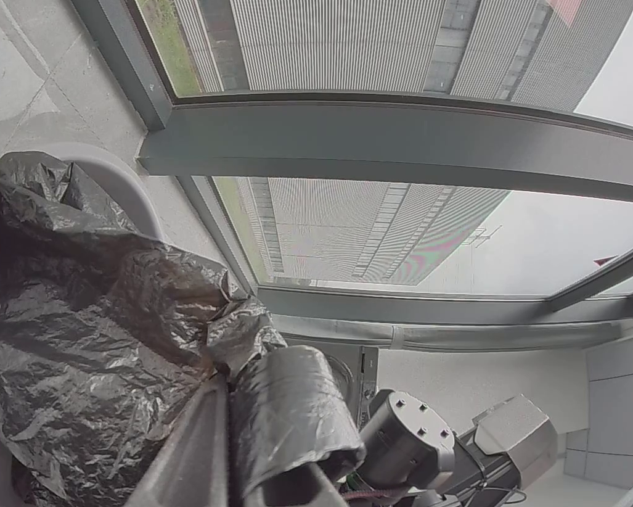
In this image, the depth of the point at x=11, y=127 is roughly 0.24 m.
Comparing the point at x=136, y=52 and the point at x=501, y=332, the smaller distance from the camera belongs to the point at x=136, y=52.
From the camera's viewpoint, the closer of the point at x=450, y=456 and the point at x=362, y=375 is the point at x=450, y=456.
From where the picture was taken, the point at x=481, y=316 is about 2.08 m away.
